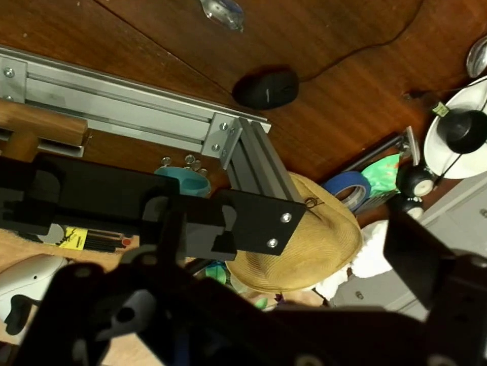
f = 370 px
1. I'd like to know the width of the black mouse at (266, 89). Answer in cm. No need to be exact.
Approximately 6 cm
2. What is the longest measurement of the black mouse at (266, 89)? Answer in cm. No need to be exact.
Approximately 11 cm
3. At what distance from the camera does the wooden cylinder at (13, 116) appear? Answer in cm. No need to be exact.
Approximately 41 cm
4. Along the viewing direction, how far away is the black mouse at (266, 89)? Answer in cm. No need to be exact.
Approximately 59 cm
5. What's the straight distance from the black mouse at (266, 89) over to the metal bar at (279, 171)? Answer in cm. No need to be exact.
Approximately 17 cm
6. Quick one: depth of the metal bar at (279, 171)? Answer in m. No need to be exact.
Approximately 0.49 m
